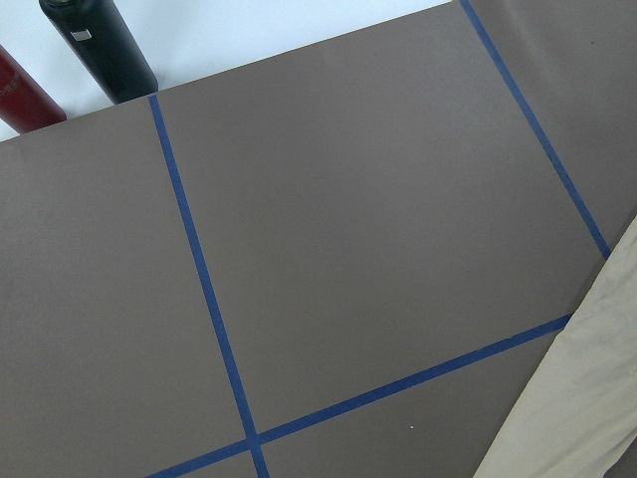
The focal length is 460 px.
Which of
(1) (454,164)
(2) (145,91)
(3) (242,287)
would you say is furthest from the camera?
(2) (145,91)

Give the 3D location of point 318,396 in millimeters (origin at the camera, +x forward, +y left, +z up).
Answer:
(445, 1, -149)

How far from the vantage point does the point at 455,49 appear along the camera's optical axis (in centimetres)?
55.7

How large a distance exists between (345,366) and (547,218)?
26.6cm

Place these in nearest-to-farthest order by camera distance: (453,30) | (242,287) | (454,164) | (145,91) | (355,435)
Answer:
(355,435)
(242,287)
(454,164)
(453,30)
(145,91)

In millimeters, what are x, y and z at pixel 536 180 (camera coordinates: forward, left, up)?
(506, -238, 67)

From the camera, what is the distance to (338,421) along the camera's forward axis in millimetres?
438

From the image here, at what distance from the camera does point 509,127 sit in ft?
1.724

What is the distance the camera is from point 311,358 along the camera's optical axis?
45.5 centimetres

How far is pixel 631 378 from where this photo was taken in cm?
44.2

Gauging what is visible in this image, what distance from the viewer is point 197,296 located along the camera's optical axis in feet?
1.557

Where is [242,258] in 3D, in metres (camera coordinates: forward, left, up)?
(0.486, 0.080, -0.017)

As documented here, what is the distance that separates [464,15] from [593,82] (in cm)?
17.3

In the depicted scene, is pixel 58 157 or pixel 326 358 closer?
pixel 326 358

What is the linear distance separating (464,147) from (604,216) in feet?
0.539

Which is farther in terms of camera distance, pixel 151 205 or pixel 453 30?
pixel 453 30

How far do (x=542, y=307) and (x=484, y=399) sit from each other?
11.2 centimetres

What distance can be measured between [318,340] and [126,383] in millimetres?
190

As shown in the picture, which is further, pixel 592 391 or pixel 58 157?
pixel 58 157

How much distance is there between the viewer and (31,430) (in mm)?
438

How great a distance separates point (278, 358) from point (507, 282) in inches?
9.63

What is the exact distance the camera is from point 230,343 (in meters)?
0.460

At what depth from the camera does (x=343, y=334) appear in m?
0.462
